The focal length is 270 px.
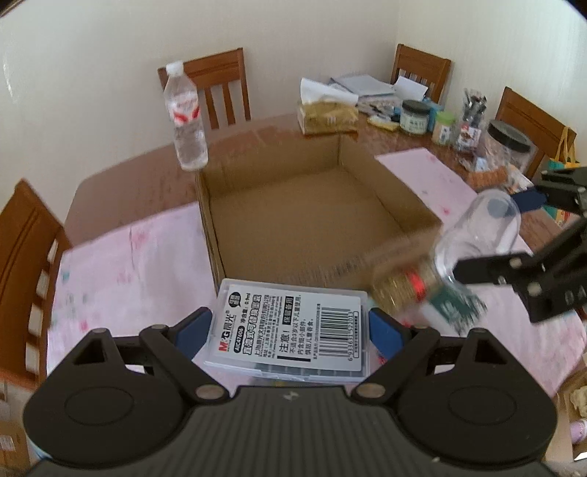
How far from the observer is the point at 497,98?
2.616 feet

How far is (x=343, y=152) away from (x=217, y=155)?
26.8cm

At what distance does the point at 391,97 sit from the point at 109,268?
4.319ft

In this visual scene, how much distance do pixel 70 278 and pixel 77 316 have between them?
3.40 inches

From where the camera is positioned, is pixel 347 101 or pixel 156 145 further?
pixel 156 145

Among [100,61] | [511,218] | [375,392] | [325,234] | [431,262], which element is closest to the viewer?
[375,392]

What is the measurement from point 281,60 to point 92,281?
50.08 inches

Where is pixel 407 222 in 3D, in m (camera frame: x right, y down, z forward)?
(0.156, -0.033, 0.337)

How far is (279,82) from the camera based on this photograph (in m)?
1.202

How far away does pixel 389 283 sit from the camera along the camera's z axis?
28.4 cm

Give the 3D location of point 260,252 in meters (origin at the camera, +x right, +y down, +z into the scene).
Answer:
(-0.037, 0.007, 0.345)

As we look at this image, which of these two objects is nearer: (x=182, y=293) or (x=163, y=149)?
(x=182, y=293)

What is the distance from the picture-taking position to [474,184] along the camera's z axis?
428 millimetres

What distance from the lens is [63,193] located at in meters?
1.054

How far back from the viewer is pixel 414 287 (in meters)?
0.266

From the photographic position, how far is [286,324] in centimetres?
13.9

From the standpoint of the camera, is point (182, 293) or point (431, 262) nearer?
point (431, 262)

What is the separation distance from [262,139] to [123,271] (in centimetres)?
40.7

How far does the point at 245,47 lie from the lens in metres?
1.004

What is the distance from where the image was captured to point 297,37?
3.438ft

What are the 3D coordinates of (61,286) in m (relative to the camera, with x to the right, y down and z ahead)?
(-0.374, 0.064, 0.328)

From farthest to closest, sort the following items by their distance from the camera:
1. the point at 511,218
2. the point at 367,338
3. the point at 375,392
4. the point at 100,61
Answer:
the point at 100,61, the point at 511,218, the point at 367,338, the point at 375,392

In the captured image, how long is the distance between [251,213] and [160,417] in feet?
1.177
